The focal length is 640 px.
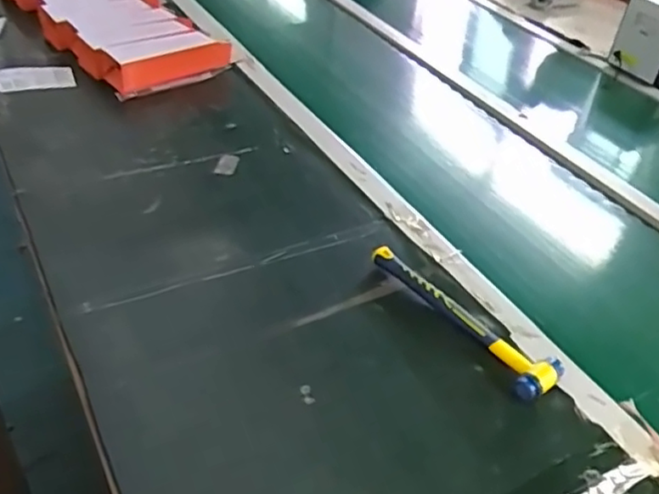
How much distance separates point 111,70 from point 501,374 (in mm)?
775

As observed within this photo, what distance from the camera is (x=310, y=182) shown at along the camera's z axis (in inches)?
34.82

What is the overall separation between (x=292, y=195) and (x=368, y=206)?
0.344 ft

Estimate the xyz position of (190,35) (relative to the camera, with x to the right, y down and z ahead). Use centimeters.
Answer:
(-23.4, -35.8, 109.0)

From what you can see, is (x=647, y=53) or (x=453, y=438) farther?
(x=647, y=53)

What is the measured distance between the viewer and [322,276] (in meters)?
0.72

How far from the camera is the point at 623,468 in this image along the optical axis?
0.55m

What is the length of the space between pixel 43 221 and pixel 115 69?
347 mm

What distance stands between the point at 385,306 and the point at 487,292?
0.441 feet

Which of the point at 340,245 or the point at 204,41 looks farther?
the point at 204,41

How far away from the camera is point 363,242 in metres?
0.78

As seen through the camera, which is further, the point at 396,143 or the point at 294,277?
the point at 396,143

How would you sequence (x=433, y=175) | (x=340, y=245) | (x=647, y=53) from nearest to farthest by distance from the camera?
(x=340, y=245), (x=433, y=175), (x=647, y=53)

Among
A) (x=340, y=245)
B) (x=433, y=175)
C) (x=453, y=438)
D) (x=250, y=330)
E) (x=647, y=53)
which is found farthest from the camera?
(x=647, y=53)

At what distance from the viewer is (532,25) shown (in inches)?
59.08

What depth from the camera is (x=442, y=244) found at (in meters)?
0.79

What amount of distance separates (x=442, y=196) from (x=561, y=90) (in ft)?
4.06

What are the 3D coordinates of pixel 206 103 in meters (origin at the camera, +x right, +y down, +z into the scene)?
(-0.197, -0.231, 1.038)

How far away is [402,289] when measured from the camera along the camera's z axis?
0.71m

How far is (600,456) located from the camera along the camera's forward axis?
56.0cm

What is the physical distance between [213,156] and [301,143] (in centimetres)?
13.4

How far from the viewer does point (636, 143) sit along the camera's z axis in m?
1.36

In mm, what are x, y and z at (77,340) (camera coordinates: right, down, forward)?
(-244, 91, 634)
